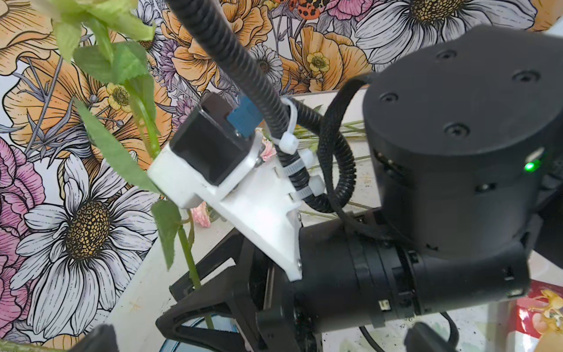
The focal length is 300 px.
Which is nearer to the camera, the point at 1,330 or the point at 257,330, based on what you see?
the point at 257,330

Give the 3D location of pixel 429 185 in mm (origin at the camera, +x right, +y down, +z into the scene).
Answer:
(45, 3, 96)

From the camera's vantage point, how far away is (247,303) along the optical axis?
148 millimetres

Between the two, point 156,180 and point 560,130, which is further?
point 156,180

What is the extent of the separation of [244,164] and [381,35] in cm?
67.5

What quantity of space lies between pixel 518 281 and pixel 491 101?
9.2cm

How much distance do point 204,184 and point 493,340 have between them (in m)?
0.381

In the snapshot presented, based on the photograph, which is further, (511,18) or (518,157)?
(511,18)

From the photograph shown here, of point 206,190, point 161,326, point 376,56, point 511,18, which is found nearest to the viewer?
point 206,190

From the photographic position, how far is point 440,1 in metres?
0.606

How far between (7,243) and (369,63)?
2.629 feet

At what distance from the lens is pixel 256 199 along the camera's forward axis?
0.486 ft

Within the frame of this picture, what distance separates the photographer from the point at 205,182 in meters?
0.136

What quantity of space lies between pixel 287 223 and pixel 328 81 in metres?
0.735

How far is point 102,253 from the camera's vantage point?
0.572 meters

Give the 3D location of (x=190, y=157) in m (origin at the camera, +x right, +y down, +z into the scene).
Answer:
(-0.041, -0.008, 0.132)

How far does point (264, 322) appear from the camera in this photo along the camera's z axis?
133 millimetres

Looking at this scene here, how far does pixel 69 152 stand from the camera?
20.21 inches

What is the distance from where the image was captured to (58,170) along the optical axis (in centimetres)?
50.1

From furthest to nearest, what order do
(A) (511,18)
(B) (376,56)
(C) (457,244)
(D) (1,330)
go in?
(B) (376,56), (A) (511,18), (D) (1,330), (C) (457,244)

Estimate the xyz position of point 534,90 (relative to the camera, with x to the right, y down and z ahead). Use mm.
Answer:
(73, -23, 92)

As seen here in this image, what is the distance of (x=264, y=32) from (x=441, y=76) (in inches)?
29.87

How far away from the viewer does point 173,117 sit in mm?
708
